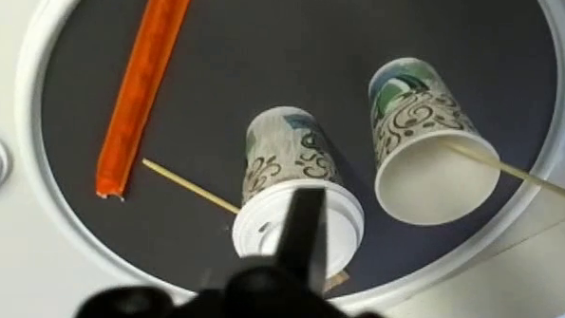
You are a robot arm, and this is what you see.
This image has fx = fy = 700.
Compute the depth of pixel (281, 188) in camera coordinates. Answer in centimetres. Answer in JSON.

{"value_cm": 47.1}

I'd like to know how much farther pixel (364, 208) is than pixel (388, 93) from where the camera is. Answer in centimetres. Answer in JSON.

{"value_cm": 13.7}

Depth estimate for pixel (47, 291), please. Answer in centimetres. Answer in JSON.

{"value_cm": 70.3}

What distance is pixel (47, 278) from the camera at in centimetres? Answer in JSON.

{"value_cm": 69.1}

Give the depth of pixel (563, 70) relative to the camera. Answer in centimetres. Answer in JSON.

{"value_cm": 55.9}

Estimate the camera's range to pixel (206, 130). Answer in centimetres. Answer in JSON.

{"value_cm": 57.4}

